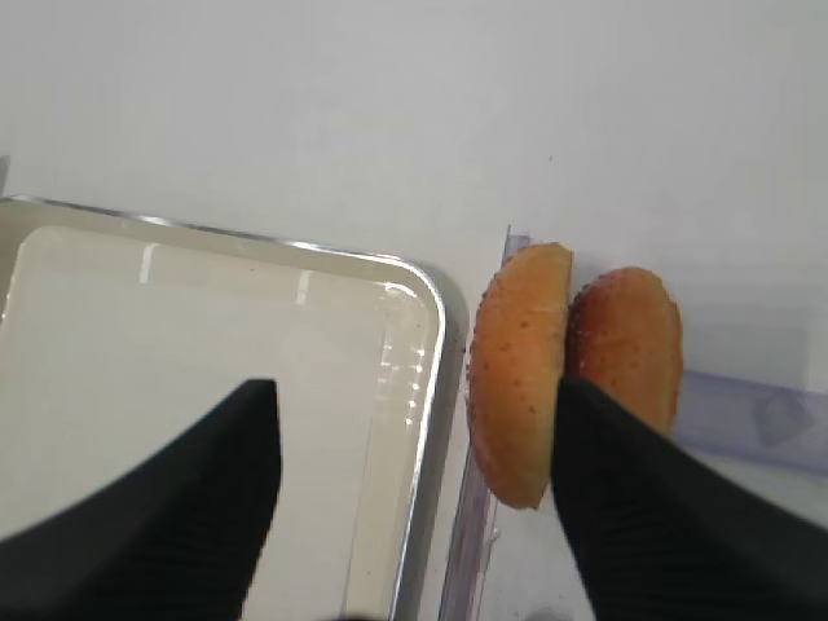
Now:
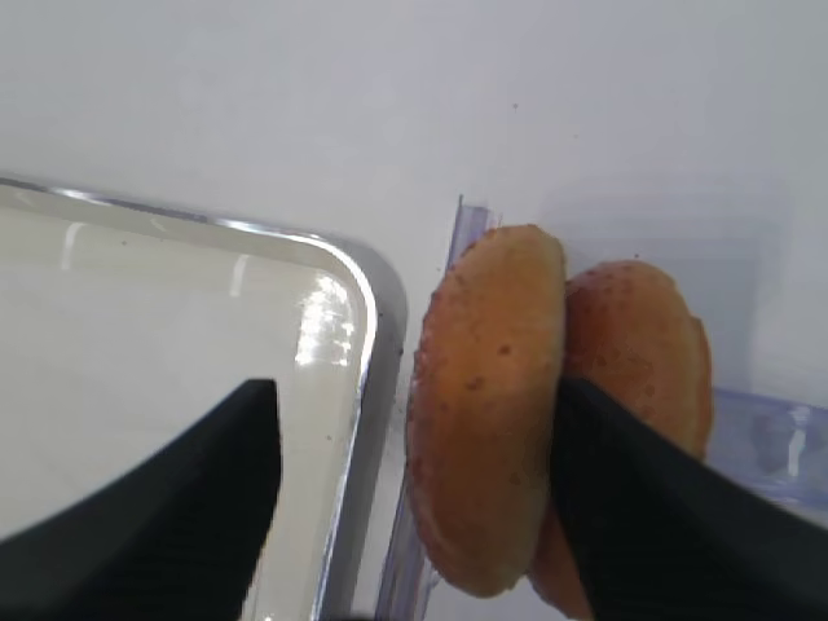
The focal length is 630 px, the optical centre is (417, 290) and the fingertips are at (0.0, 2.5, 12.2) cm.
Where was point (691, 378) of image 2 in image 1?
[666, 339]
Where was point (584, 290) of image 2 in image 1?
[594, 288]
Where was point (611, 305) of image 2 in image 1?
[612, 296]
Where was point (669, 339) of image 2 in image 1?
[651, 315]
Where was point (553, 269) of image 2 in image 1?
[561, 270]
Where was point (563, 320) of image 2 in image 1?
[566, 304]
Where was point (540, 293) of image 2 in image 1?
[550, 285]
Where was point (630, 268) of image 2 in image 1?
[627, 271]
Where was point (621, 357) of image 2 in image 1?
[618, 330]
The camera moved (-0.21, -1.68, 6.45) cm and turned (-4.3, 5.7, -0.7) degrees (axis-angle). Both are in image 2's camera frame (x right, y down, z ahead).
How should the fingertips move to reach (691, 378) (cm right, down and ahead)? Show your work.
In image 1: (666, 339)
Lens distortion: small
Without the rotation = (666, 339) rotated by (4.3, -5.7, 0.7) degrees = (595, 293)
Shift in x = 595 − 691 = -96 px
Pixels from centre = 595 − 417 = 178 px
Depth = (focal length × move right − pixels from centre × move ahead) / shift = (630 × (-0.21) − 178 × 6.45) / (-96) = (-132.3 − 1148.1) / (-96) = -1280.4 / (-96) = 13.3 cm
Right of the camera = (x − centre x) × depth / focal length = (691 − 417) × 13.3 / 630 = 5.8 cm
Down from the camera = (y − centre y) × depth / focal length = (378 − 290) × 13.3 / 630 = 1.9 cm
Offset = (right, down, depth) − fingertips = (5.8, 1.9, 13.3) − (0.0, 2.5, 12.2) = (5.8, -0.6, 1.1) cm
Between the fingers? no
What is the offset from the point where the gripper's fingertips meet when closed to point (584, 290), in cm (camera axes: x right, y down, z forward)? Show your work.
In image 1: (594, 288)
Lens distortion: small
Without the rotation = (594, 288) rotated by (4.3, -5.7, 0.7) degrees = (529, 243)
Shift in x = 529 − 584 = -55 px
Pixels from centre = 529 − 417 = 112 px
Depth = (focal length × move right − pixels from centre × move ahead) / shift = (630 × (-0.21) − 112 × 6.45) / (-55) = (-132.3 − 722.4) / (-55) = -854.7 / (-55) = 15.5 cm
Right of the camera = (x − centre x) × depth / focal length = (584 − 417) × 15.5 / 630 = 4.1 cm
Down from the camera = (y − centre y) × depth / focal length = (290 − 290) × 15.5 / 630 = 0.0 cm
Offset = (right, down, depth) − fingertips = (4.1, 0.0, 15.5) − (0.0, 2.5, 12.2) = (4.1, -2.5, 3.3) cm
Between the fingers? no
